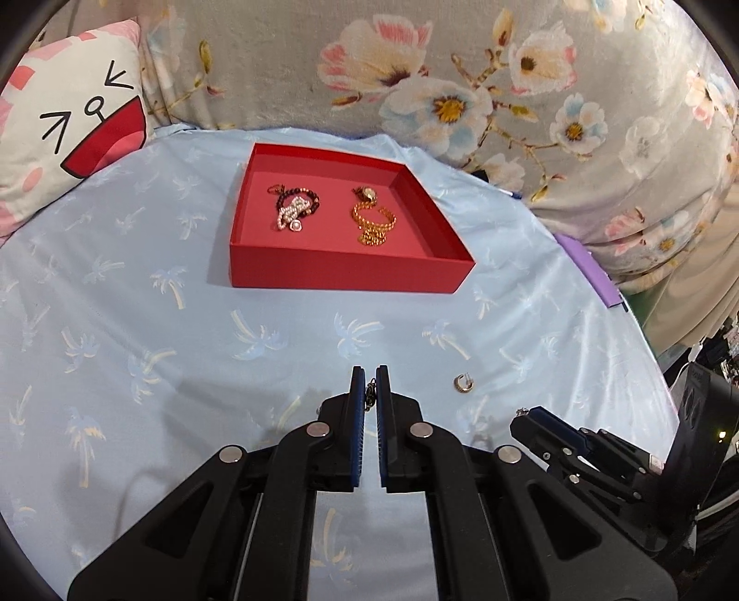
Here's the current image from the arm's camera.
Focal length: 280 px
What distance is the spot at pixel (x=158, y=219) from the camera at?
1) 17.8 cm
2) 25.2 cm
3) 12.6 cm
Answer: 2) 25.2 cm
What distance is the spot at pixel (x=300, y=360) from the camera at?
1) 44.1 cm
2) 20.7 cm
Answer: 2) 20.7 cm
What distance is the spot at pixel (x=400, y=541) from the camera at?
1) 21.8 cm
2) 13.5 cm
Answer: 2) 13.5 cm
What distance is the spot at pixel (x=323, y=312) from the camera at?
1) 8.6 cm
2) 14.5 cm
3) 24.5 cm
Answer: 3) 24.5 cm
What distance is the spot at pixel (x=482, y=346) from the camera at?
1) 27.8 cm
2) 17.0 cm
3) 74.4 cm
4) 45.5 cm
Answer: 1) 27.8 cm
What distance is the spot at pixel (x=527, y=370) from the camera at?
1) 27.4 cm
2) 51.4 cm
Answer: 1) 27.4 cm
